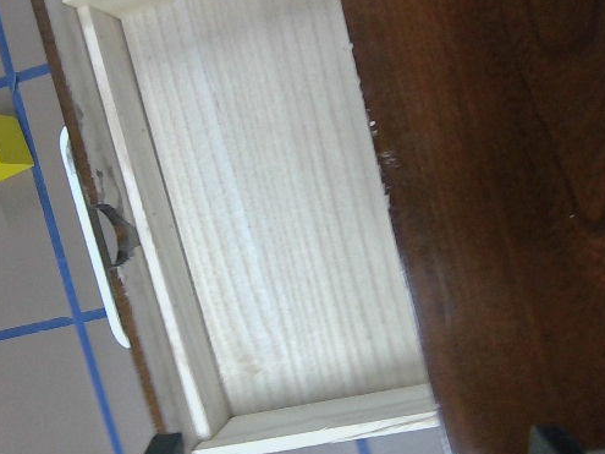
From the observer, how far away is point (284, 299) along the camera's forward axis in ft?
1.484

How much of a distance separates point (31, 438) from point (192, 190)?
0.334 m

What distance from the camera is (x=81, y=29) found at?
42.7 centimetres

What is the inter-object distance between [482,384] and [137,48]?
363 millimetres

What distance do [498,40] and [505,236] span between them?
0.340ft

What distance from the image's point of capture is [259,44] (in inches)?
16.93

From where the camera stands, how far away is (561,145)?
0.297 meters

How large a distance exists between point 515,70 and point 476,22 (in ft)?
0.107

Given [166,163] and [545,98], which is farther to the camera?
[166,163]

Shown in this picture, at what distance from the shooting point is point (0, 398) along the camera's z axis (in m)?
0.583

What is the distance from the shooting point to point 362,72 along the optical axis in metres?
0.312

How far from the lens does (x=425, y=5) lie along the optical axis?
0.302 m

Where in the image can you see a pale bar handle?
(88, 236)

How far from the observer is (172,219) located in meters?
0.465

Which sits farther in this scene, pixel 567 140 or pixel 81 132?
pixel 81 132

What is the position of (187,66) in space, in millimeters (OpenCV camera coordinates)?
(-90, -126, 448)

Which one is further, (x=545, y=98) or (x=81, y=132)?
(x=81, y=132)

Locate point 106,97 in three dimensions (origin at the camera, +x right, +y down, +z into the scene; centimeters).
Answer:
(-14.6, -9.7, 42.5)
